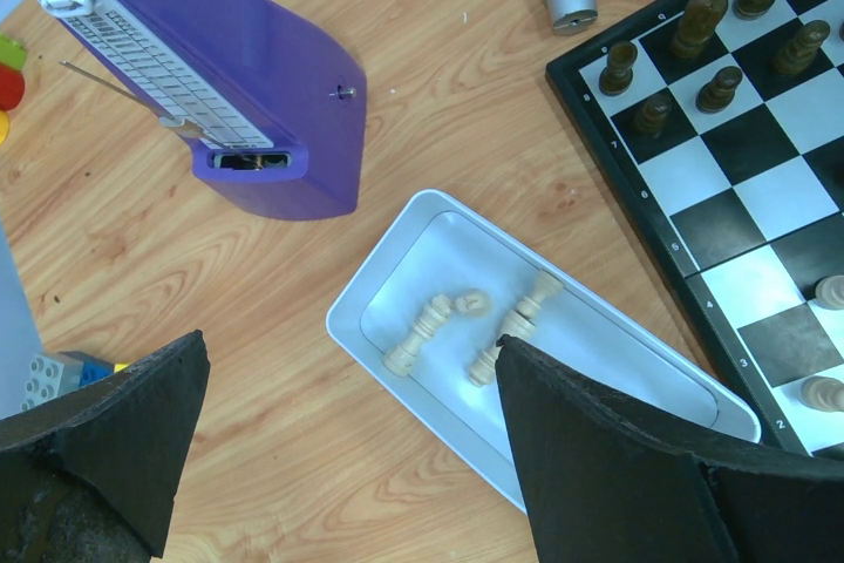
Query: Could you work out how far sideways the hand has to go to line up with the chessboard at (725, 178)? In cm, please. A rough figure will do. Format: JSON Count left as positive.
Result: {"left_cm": -19}
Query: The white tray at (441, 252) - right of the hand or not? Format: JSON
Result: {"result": true}
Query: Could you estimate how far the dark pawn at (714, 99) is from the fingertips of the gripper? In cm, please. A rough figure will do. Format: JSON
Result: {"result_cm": 23}
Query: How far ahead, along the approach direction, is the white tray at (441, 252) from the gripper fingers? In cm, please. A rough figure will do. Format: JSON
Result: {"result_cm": 14}
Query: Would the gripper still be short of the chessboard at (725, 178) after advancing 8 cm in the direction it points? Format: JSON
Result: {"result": true}
